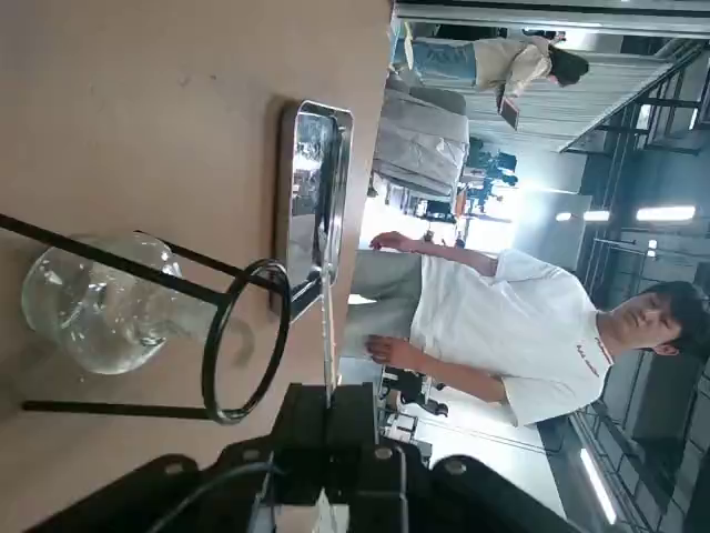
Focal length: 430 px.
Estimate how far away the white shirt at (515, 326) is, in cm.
116.3
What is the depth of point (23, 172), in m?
0.21
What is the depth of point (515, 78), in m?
2.89
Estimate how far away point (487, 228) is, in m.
5.99
